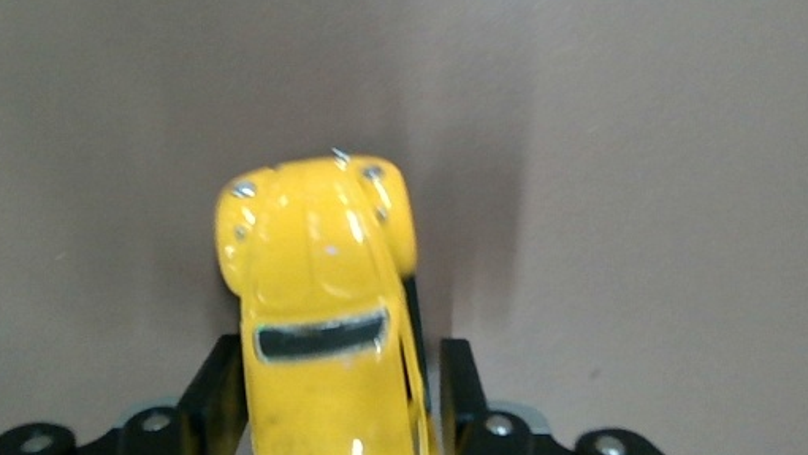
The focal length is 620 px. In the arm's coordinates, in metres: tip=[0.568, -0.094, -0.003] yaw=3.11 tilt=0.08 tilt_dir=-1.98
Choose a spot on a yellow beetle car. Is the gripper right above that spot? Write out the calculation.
Yellow beetle car: at (322, 319)
Spot straight below the gripper: (348, 370)
Error right in the picture ≈ -0.004 m
Error up in the picture ≈ 0.024 m
Picture right, in the arm's axes = (cos(yaw), sin(yaw)) = (cos(3.11), sin(3.11)) = (-1.000, 0.032)
Picture up, in the arm's axes = (-sin(yaw), cos(yaw)) = (-0.032, -1.000)
Move = error right × picture right + error up × picture up = -0.004 × (-1.000, 0.032) + 0.024 × (-0.032, -1.000) = (0.003, -0.024) m
Goal = tip + move = (0.568, -0.094) + (0.003, -0.024) = (0.571, -0.118) m
Length of the move = √(0.003² + (-0.024)²) = 0.024 m
Lined up (within 0.02 m)? 0.024 ≥ 0.02, so no
